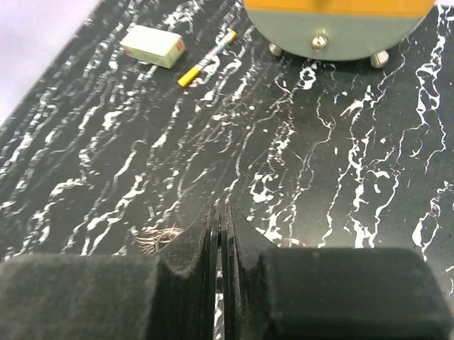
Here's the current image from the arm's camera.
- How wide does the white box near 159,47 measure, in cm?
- 6 centimetres
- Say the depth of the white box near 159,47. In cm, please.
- 50 centimetres
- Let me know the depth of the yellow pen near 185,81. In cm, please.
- 48 centimetres
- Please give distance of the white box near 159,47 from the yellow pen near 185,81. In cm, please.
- 8 centimetres
